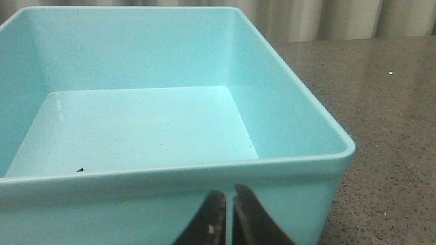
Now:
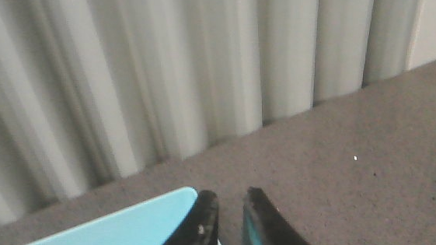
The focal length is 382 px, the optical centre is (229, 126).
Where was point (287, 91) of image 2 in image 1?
[352, 5]
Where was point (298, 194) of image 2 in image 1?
[348, 81]
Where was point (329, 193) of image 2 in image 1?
[385, 86]
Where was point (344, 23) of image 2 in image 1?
out of view
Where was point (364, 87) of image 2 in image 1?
[433, 35]
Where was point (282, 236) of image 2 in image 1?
on the gripper
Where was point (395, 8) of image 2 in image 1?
out of view
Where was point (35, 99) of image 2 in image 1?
out of view
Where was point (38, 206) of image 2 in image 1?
hidden
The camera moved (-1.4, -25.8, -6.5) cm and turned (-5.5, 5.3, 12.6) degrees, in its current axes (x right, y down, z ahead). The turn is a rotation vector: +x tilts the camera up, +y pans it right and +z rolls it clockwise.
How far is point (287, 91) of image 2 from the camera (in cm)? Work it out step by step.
Match in image 1: (352, 5)
Lens distortion: small
Without the rotation = (352, 5) rotated by (5.5, -5.3, -12.6) degrees = (285, -54)
Shift in y = -54 − 91 = -145 px
Pixels from centre = -54 − 126 = -180 px
Depth = (focal length × move down − pixels from centre × move ahead) / shift = (382 × (-25.8) − (-180) × (-6.5)) / (-145) = (-9855.6 − 1170) / (-145) = -11025.6 / (-145) = 76.0 cm
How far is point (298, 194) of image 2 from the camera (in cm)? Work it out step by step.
Match in image 1: (348, 81)
Lens distortion: small
Without the rotation = (348, 81) rotated by (5.5, -5.3, -12.6) degrees = (296, 24)
Shift in y = 24 − 194 = -170 px
Pixels from centre = 24 − 126 = -102 px
Depth = (focal length × move down − pixels from centre × move ahead) / shift = (382 × (-25.8) − (-102) × (-6.5)) / (-170) = (-9855.6 − 663) / (-170) = -10518.6 / (-170) = 61.9 cm
